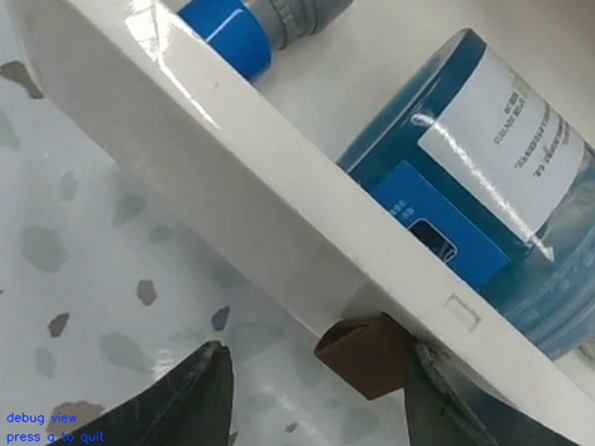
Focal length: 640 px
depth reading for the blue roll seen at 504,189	14.7 centimetres
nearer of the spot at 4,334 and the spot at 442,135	the spot at 442,135
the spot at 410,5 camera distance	22.4 centimetres
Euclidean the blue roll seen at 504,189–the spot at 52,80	11.5 centimetres
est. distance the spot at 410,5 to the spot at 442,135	9.6 centimetres
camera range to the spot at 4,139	25.8 centimetres
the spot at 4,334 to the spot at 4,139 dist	7.7 centimetres
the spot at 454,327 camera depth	13.3 centimetres
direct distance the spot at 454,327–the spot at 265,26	9.9 centimetres
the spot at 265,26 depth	18.1 centimetres
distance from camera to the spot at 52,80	16.8 centimetres
